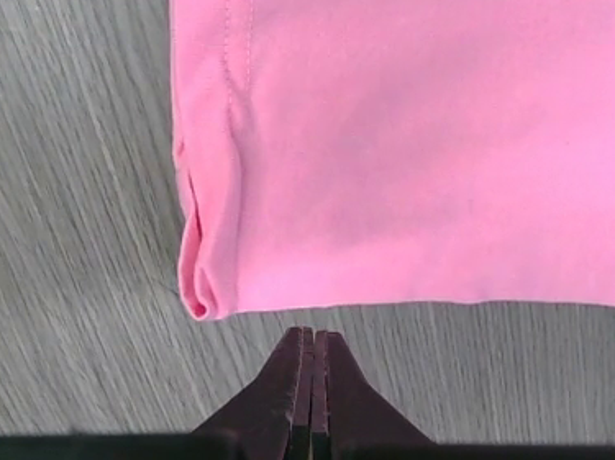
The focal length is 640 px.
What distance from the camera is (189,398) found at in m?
0.22

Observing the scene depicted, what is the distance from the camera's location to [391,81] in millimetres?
188

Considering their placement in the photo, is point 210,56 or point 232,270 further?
point 232,270

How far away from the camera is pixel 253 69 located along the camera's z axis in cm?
18.2

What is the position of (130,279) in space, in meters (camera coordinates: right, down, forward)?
(-0.056, 0.016, 0.203)

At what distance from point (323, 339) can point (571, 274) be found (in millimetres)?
121

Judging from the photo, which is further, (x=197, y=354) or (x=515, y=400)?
(x=515, y=400)

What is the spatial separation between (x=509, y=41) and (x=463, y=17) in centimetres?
1.6

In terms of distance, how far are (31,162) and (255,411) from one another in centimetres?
12.7

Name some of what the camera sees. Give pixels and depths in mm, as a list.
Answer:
- pink hem [455, 290]: 214 mm

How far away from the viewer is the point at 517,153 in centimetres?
20.0

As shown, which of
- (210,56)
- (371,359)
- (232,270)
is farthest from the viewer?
(371,359)

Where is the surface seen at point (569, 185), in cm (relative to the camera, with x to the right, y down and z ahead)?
(8.5, -1.4, 20.6)

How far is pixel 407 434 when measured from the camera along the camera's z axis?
8.3 cm

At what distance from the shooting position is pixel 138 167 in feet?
0.63

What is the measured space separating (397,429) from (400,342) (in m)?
0.14

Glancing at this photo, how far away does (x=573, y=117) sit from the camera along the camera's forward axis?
0.650 feet

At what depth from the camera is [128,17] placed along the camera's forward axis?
176 mm
